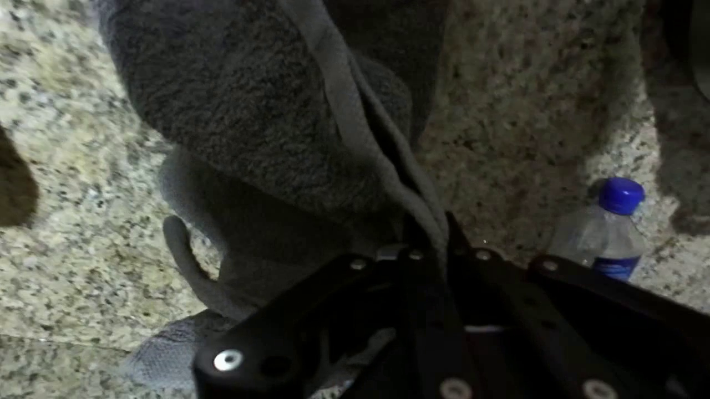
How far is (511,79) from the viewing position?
316mm

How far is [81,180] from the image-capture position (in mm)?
299

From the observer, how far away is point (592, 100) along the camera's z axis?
0.339 m

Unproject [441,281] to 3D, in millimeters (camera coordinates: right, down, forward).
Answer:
(22, 21, 107)

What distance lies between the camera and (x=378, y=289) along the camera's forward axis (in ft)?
0.392

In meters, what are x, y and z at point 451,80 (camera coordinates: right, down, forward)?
(0.071, -0.091, 0.307)

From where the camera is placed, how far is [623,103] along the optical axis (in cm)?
34.6

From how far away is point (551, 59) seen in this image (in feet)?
1.028

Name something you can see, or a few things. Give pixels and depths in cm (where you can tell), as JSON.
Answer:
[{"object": "blue-capped bottle", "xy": [594, 235], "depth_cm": 37.2}, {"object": "grey towel", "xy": [249, 110]}]

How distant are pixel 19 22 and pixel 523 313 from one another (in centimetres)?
30.9

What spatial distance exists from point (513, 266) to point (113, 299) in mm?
362

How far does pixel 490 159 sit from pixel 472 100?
0.059 metres

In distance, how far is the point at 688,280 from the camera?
50.3cm

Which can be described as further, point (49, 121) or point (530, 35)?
point (530, 35)

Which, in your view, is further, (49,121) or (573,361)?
(49,121)

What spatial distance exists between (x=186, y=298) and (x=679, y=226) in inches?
20.42

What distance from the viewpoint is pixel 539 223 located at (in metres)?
0.403

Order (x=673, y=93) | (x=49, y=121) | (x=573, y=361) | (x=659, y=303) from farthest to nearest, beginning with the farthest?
(x=673, y=93) → (x=49, y=121) → (x=659, y=303) → (x=573, y=361)
